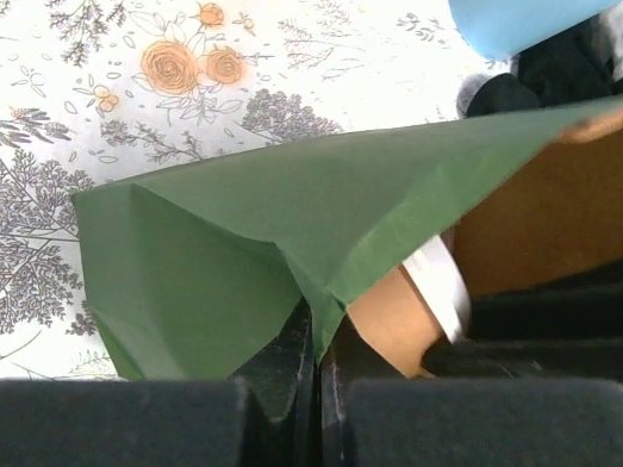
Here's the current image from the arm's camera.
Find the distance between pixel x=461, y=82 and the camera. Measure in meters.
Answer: Pixel x=461, y=82 sits about 0.509 meters away.
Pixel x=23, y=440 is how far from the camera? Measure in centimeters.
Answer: About 3.2 centimeters.
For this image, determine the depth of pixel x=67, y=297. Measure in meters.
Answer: 0.316 meters or so.
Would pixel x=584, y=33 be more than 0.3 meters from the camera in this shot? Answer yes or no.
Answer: Yes
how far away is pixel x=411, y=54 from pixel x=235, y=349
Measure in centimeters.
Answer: My estimate is 39.7 centimeters.
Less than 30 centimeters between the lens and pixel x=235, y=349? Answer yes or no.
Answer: Yes
